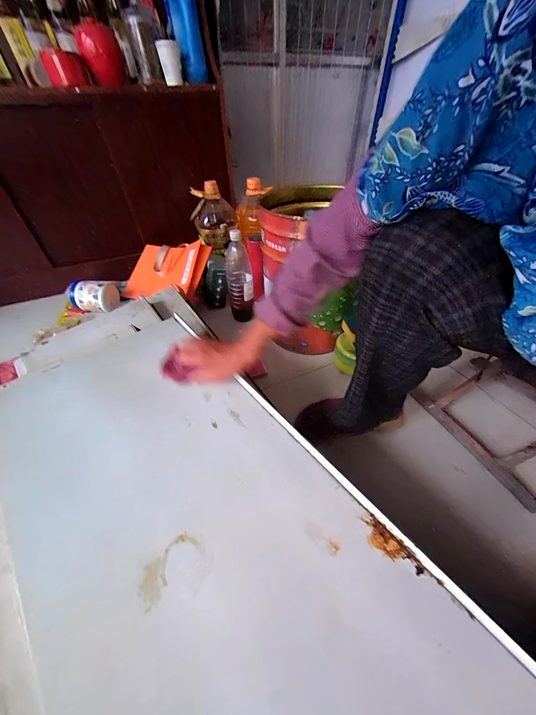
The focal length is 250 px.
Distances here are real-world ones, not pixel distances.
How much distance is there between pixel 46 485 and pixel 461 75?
596mm

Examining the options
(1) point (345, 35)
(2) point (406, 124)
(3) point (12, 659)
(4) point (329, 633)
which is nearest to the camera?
(2) point (406, 124)

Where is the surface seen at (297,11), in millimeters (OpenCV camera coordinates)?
(122, -1447, 1052)

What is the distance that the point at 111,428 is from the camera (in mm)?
426

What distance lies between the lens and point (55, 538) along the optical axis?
1.084ft

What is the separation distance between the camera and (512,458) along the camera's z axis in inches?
18.04

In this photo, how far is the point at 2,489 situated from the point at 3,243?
0.897 meters

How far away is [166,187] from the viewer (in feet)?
2.968

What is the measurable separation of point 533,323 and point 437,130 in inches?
6.61

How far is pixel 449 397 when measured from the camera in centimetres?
54.7

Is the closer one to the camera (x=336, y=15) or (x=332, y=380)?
(x=332, y=380)

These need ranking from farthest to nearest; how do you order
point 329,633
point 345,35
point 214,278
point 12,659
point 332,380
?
point 345,35, point 214,278, point 332,380, point 329,633, point 12,659

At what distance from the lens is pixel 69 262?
99.3 centimetres

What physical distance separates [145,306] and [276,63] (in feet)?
4.366

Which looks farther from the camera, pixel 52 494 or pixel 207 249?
pixel 207 249

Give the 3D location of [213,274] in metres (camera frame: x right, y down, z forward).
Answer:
(-0.175, -0.267, 0.805)

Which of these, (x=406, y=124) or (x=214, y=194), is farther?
(x=214, y=194)

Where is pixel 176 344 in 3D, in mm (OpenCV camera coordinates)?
(-169, -25, 468)

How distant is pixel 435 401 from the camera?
55.8 centimetres

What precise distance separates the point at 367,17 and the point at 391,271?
1745mm

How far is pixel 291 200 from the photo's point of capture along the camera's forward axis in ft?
2.259

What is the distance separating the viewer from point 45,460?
37.9cm

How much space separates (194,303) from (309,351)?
0.425 meters
